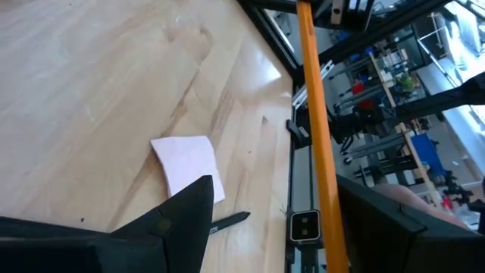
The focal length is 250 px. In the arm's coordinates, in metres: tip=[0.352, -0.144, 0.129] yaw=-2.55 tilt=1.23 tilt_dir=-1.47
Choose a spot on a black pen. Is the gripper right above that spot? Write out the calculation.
Black pen: at (224, 223)
Where the gripper would land: (110, 231)
Gap right in the image ≈ 0.112 m
Gap up in the image ≈ 0.032 m
Image right, in the arm's axes = (cos(yaw), sin(yaw)) = (cos(-2.55), sin(-2.55)) = (-0.830, -0.558)
Image up, in the arm's axes = (-sin(yaw), cos(yaw)) = (0.558, -0.830)
Move = gap right × image right + gap up × image up = 0.112 × (-0.830, -0.558) + 0.032 × (0.558, -0.830) = (-0.075, -0.089) m
Goal = tip + move = (0.352, -0.144) + (-0.075, -0.089) = (0.277, -0.233) m
Distance to move = √((-0.075)² + (-0.089)²) = 0.116 m
Lined up (within 0.02 m)? 0.116 ≥ 0.02, so no
